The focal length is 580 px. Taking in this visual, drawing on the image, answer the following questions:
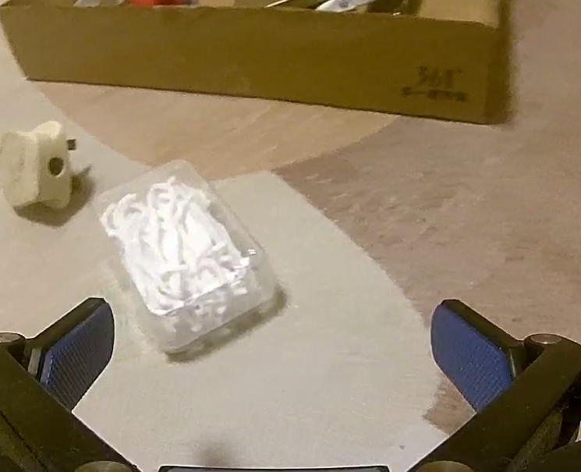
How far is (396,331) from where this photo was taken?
244mm

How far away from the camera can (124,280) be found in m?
0.27

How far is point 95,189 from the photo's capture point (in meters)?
0.32

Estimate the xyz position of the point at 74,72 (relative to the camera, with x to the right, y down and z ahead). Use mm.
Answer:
(-153, -113, 381)

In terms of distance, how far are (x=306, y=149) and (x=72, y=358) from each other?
0.23 meters

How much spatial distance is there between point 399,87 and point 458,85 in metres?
0.03

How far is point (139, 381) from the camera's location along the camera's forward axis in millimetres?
239

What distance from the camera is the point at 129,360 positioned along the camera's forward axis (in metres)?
0.24

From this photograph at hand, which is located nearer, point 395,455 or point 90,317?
point 90,317

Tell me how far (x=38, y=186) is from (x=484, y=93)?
246 millimetres

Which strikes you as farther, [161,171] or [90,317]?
[161,171]

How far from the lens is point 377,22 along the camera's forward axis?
0.29 metres

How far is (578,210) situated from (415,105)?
0.11 meters

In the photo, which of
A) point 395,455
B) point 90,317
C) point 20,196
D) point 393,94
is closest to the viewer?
point 90,317

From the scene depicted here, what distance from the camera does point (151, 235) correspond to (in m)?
0.26

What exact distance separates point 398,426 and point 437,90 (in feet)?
0.61

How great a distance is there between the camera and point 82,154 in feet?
1.11

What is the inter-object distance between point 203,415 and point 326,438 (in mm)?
50

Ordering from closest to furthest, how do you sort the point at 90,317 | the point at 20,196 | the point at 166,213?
the point at 90,317
the point at 166,213
the point at 20,196

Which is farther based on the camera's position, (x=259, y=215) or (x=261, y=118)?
(x=261, y=118)

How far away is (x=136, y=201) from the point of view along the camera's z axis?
0.27 metres

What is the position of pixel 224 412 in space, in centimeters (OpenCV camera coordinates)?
(-2.6, 7.1, 22.7)

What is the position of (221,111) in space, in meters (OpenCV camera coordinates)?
(-0.042, -0.075, 0.349)
